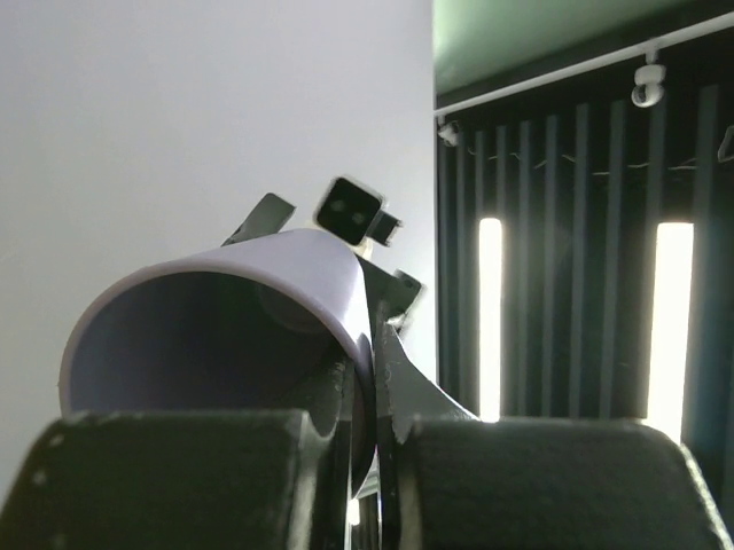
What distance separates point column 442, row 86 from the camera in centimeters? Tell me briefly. Point column 442, row 86 sits 286.1 cm from the camera.
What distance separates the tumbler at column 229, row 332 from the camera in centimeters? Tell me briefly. The tumbler at column 229, row 332 sits 18.6 cm from the camera.
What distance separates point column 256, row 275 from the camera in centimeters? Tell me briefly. Point column 256, row 275 sits 10.4 cm from the camera.
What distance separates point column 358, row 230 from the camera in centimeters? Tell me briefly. Point column 358, row 230 sits 33.3 cm from the camera.
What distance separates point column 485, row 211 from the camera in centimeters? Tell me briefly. Point column 485, row 211 sits 283.5 cm from the camera.
